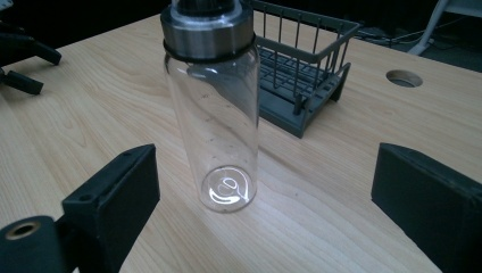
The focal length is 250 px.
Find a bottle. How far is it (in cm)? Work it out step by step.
Location: (213, 114)
Edge pixels: (174, 108), (257, 102)
Span in pixels = sqrt((257 - 174)**2 + (108 - 102)**2) = 83 px
Physical span ~ 5.2 cm
Depth = focal length * physical span / span in pixels = 250 * 5.2 / 83 = 15.7 cm
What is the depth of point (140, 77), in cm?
40.0
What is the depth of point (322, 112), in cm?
32.3
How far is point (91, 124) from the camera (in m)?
0.323
